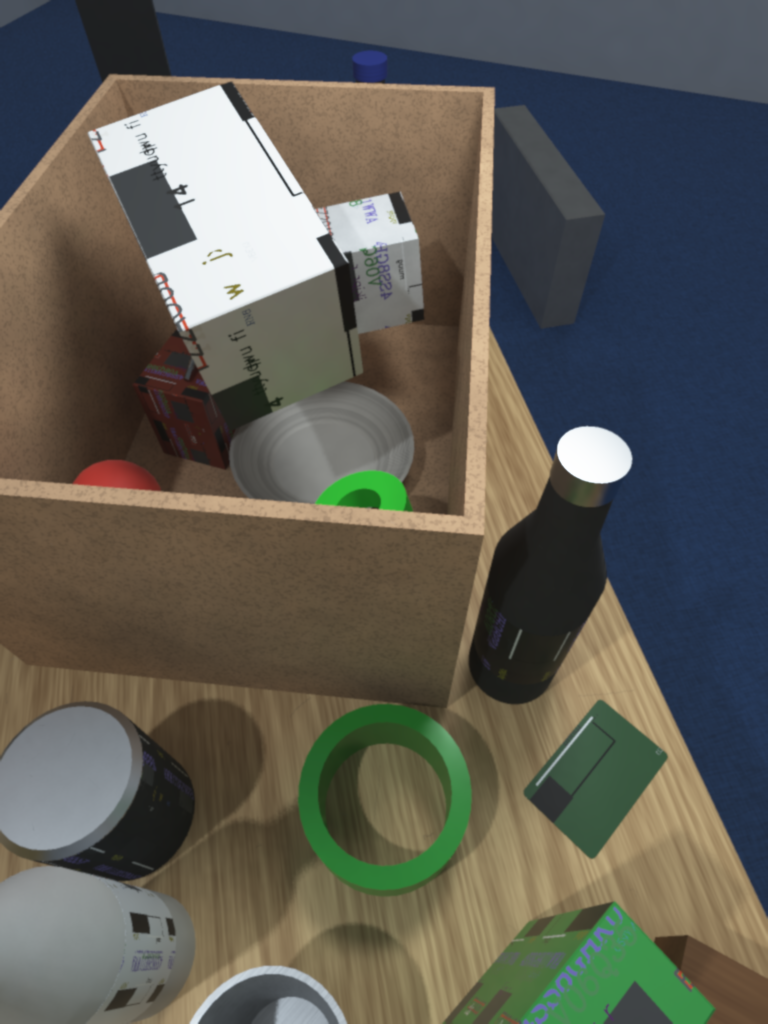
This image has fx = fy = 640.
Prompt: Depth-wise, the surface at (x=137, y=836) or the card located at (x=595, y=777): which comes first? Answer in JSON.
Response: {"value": "surface at (x=137, y=836)"}

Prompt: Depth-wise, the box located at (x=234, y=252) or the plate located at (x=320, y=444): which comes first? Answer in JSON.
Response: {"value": "box"}

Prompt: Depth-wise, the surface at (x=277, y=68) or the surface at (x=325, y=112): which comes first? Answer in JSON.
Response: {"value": "surface at (x=325, y=112)"}

